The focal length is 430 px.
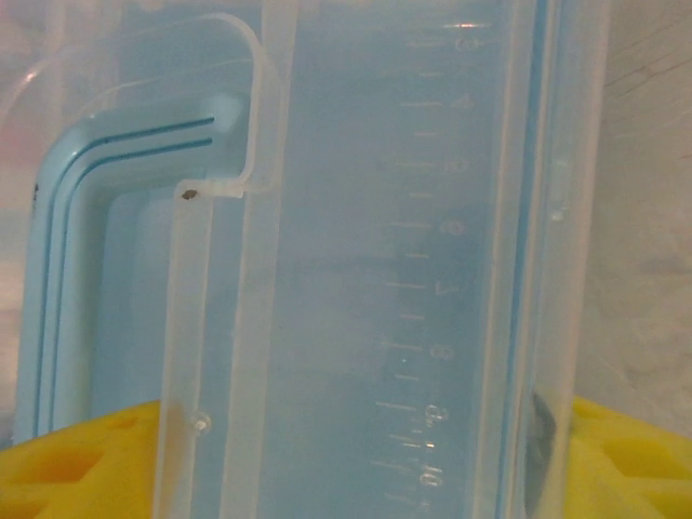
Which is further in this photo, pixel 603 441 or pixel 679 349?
pixel 679 349

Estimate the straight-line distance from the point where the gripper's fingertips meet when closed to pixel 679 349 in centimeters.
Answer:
9.3

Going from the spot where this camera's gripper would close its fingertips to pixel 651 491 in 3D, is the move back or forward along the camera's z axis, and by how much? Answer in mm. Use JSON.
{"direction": "back", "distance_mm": 35}

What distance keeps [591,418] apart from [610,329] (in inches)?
2.70

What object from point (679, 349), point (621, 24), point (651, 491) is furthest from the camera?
point (621, 24)

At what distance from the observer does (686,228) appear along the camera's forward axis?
0.115m

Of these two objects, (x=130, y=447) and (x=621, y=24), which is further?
(x=621, y=24)

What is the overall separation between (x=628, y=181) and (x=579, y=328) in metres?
0.049

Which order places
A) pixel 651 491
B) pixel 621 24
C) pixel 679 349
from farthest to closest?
pixel 621 24 → pixel 679 349 → pixel 651 491

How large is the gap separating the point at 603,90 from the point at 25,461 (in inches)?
6.94

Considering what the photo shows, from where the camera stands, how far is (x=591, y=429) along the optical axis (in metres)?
0.073

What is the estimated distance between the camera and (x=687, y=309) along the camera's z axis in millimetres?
113

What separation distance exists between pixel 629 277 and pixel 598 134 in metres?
0.048

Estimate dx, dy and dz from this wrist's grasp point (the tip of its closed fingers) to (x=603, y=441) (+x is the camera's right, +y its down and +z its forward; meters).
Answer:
(0.042, -0.005, -0.023)

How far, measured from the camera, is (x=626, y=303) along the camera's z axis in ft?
0.420

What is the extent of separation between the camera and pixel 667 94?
0.122 metres

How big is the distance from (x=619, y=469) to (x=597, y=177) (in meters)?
0.105

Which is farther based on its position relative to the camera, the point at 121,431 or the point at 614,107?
the point at 614,107

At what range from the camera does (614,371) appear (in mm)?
130

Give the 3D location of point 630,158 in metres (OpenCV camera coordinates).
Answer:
(0.090, -0.032, 0.130)

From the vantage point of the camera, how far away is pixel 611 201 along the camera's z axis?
135 millimetres

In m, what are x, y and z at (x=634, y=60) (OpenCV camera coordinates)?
(0.091, -0.063, 0.131)

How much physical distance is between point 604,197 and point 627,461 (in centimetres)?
9.8

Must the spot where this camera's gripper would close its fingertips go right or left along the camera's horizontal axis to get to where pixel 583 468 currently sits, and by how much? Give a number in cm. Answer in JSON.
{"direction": "right", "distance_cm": 3.8}

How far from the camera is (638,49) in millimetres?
130

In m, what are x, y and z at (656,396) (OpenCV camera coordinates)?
(0.089, 0.038, 0.118)

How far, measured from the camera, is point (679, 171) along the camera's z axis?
0.117 m
